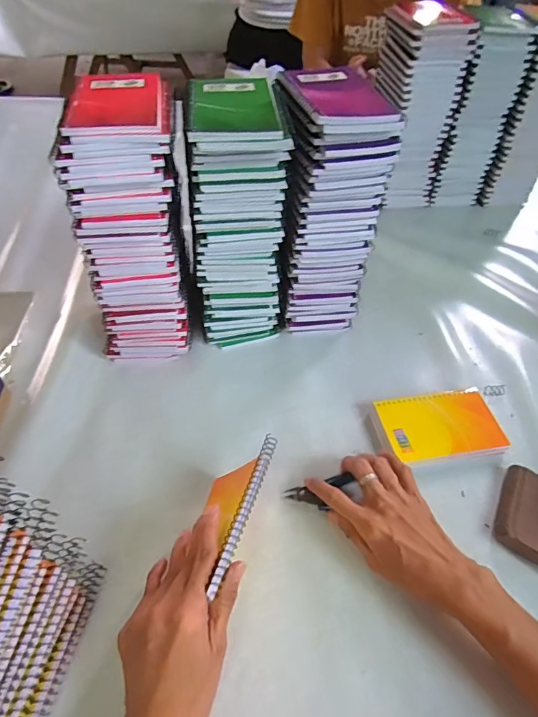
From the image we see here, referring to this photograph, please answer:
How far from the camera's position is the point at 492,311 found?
0.653 m

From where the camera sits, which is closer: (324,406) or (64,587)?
(64,587)

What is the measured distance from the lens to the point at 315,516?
0.432 m

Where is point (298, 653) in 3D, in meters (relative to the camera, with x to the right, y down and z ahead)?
(0.024, 0.239, 0.359)

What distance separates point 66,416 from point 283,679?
1.093ft

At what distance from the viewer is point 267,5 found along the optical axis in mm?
1854

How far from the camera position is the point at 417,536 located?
379 millimetres

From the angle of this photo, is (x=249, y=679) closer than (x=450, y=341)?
Yes

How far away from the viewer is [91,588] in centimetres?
38.3

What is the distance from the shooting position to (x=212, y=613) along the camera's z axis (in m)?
0.317

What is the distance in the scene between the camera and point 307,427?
0.515 m

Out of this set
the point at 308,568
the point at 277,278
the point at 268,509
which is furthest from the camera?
the point at 277,278

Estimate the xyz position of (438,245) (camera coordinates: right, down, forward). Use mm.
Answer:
(302, -201, 790)

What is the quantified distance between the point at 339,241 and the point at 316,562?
33.5 centimetres

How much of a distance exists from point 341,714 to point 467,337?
464 mm

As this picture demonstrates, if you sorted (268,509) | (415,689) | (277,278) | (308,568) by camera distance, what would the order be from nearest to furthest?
(415,689) → (308,568) → (268,509) → (277,278)

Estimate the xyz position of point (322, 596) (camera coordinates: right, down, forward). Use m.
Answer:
(0.046, 0.206, 0.384)

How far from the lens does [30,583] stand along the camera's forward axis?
0.315m

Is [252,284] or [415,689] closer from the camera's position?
[415,689]

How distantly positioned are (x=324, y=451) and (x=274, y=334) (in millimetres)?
182

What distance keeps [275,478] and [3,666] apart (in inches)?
10.36

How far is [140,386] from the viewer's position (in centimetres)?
54.0

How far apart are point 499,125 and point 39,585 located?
893 millimetres
